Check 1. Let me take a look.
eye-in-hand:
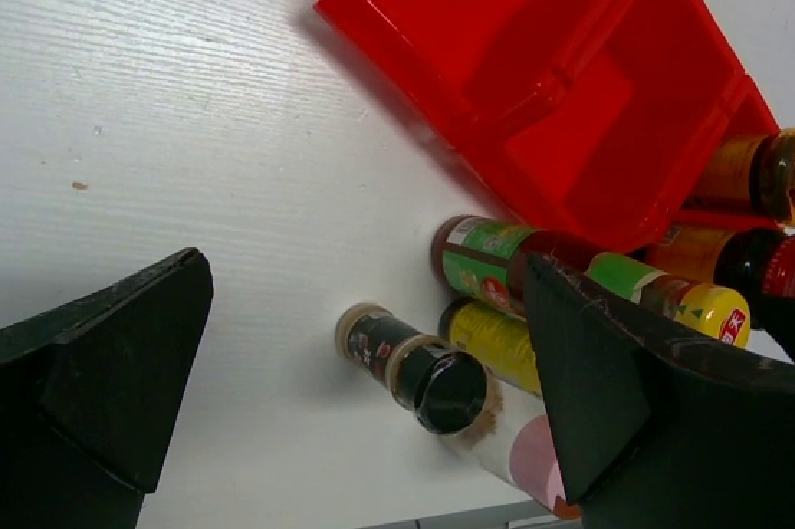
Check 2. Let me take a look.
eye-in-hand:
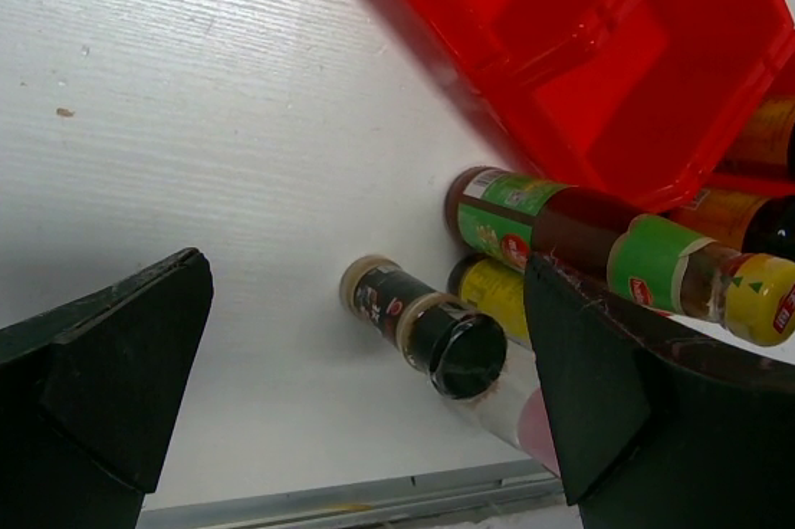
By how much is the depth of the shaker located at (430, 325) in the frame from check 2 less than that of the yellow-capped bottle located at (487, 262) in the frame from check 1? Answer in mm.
73
